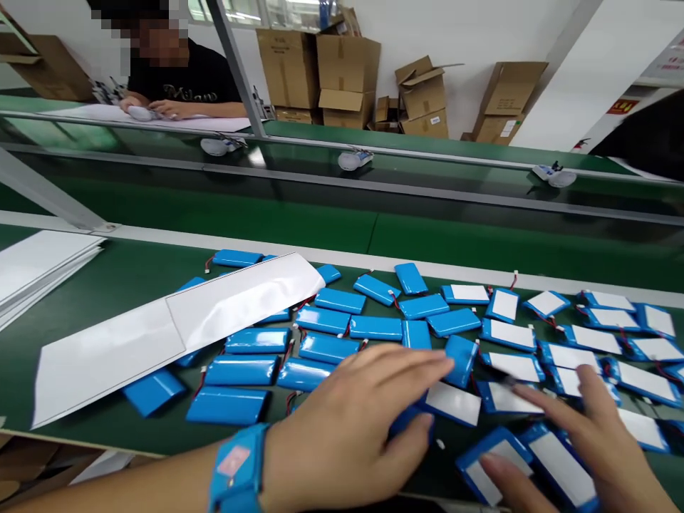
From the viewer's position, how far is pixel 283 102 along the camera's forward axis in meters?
1.87

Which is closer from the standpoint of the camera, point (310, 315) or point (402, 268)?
point (310, 315)

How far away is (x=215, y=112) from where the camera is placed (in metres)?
0.98

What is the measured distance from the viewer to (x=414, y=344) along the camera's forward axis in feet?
0.90

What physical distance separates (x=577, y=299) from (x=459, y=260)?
254 mm

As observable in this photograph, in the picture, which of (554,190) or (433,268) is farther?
(554,190)

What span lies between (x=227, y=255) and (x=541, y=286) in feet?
1.70

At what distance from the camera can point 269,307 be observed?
0.31 m

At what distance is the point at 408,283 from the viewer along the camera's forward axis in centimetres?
33.7

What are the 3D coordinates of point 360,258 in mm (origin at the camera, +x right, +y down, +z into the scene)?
(32, 5, 375)

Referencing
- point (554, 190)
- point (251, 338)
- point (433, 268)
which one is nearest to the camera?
point (251, 338)

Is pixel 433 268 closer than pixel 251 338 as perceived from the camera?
No

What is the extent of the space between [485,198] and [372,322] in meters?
0.55

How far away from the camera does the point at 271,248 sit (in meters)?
0.39

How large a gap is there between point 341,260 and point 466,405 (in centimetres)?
27.5

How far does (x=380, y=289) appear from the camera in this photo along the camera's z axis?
0.32m

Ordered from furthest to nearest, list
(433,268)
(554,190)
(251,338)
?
1. (554,190)
2. (433,268)
3. (251,338)

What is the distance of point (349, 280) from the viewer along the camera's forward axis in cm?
35.6

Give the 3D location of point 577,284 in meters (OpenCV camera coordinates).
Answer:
(0.397, 0.064, 0.330)

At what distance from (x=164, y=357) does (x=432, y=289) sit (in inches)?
13.69

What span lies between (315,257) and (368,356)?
0.22 meters

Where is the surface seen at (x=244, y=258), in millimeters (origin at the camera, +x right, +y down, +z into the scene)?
(-157, 5, 380)

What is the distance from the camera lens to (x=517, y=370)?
23.6cm
